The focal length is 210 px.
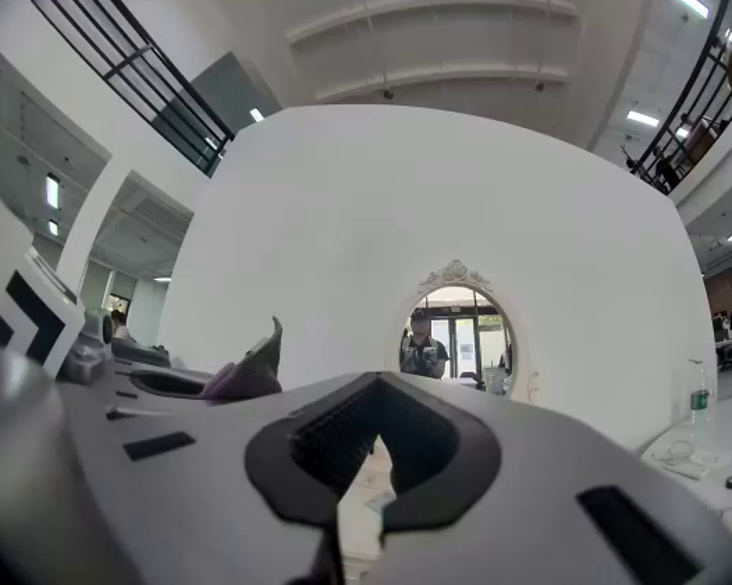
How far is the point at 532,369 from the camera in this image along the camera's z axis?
0.626 meters

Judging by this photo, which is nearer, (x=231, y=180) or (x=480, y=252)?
(x=480, y=252)

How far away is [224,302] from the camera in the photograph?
1149 millimetres

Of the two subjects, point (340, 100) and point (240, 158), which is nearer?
point (240, 158)

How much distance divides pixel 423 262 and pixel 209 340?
1.292 m

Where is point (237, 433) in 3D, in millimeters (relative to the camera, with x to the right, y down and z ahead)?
(-40, 44, 54)

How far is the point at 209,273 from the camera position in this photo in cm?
127.8

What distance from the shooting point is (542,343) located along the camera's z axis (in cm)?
64.1

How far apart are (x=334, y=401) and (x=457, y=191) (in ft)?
3.563

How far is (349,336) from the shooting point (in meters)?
0.865

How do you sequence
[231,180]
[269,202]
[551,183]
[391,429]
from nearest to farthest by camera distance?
[391,429] → [551,183] → [269,202] → [231,180]

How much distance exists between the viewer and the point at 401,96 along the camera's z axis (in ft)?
10.631

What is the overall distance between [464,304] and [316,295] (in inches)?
25.67

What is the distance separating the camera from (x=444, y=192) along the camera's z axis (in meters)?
0.921

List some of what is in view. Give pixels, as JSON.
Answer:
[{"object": "mirror", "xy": [458, 329]}]

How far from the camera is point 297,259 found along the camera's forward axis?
41.56 inches

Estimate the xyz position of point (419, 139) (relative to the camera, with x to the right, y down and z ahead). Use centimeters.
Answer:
(32.4, -93.3, 107.2)

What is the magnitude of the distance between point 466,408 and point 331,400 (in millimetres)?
52
